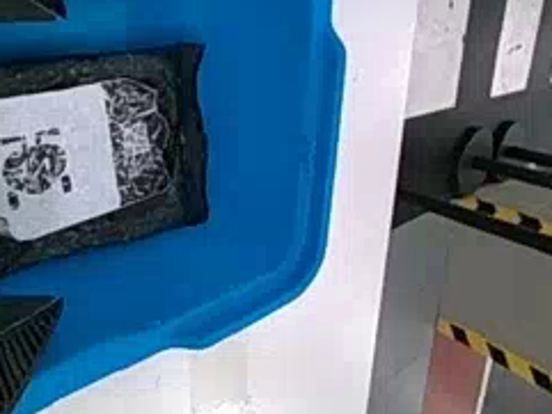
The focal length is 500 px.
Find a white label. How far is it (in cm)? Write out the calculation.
Location: (21, 147)
Opposite edges: (15, 96), (36, 237)
Span in pixels = sqrt((36 - 15)**2 + (237 - 96)**2) = 143 px
Actual span ~ 5.6 cm
Depth = focal length * actual span / span in pixels = 500 * 5.6 / 143 = 19.6 cm
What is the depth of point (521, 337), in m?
2.17
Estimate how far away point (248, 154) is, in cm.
24.0
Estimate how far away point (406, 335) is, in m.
2.33
